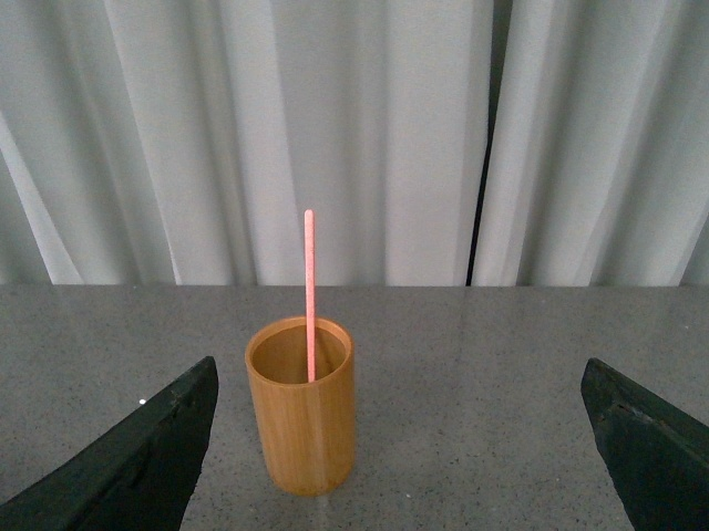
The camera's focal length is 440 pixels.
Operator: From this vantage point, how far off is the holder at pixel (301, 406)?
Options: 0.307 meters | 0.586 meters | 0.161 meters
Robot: 0.307 meters
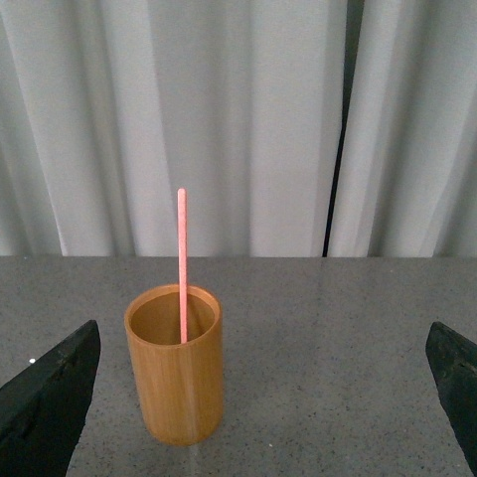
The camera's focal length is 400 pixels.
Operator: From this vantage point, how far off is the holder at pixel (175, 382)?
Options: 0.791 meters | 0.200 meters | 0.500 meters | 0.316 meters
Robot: 0.316 meters
